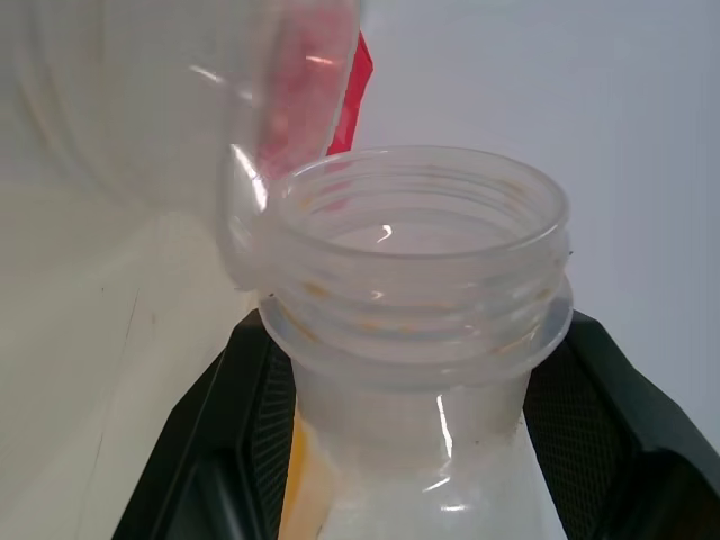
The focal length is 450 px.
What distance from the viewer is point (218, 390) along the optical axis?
0.065 metres

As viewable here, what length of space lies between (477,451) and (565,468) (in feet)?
0.061

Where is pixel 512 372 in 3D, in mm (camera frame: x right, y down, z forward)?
(26, 17, 72)

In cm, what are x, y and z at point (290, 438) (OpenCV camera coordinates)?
(-1.1, 3.0, 7.8)

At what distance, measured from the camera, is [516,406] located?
0.270 feet

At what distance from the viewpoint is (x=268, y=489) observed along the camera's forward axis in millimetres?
66

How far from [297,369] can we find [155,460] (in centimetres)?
2.4

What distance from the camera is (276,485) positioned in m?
0.070

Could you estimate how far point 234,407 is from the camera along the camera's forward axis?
0.062m

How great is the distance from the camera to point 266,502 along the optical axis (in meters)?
0.065

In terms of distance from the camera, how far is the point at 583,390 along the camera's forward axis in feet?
0.220

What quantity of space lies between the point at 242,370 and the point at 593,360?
54mm

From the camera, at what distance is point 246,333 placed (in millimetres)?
73

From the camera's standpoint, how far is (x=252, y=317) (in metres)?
0.075

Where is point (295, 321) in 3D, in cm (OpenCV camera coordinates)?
(-0.9, 0.9, 7.2)
